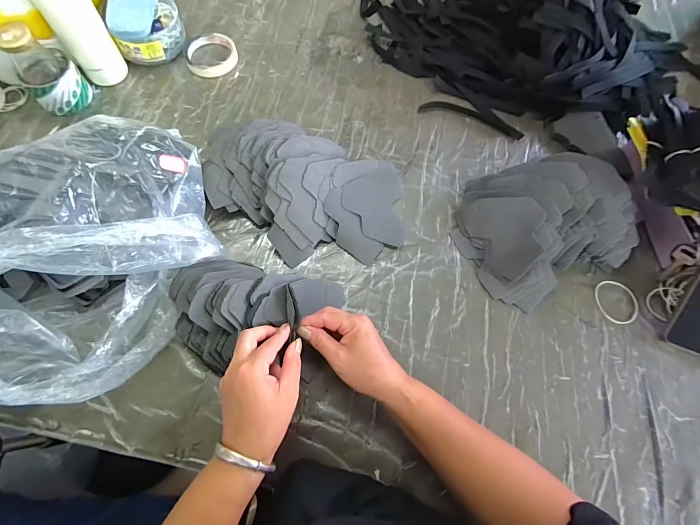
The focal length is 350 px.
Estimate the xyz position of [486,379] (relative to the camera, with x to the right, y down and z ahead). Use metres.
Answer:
(0.170, 0.147, 0.460)

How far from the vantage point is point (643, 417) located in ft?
1.49

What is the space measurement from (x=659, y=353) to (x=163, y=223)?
0.64 metres

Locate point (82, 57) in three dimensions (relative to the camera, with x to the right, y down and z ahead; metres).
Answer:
(-0.428, -0.328, 0.530)

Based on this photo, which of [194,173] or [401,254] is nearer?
[194,173]

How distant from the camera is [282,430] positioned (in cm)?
33.6

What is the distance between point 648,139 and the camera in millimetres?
500

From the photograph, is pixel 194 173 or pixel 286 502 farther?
pixel 194 173

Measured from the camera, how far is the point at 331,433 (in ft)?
1.38

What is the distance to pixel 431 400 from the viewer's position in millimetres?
375

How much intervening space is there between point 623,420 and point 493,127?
0.45 meters

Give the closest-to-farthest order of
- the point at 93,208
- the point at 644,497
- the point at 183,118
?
the point at 93,208 < the point at 644,497 < the point at 183,118

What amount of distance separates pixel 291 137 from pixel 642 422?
0.57 m

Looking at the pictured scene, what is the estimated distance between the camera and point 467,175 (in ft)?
1.83

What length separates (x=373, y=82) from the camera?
2.030 feet

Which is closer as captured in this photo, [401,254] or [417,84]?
[401,254]

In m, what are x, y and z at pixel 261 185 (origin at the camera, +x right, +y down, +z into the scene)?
(-0.125, -0.109, 0.485)

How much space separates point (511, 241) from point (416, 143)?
0.22m

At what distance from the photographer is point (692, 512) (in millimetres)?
422

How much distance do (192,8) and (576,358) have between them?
2.863 ft

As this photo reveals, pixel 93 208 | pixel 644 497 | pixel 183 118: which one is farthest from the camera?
pixel 183 118

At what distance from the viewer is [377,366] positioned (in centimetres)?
37.8

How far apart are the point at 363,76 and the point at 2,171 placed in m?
0.53
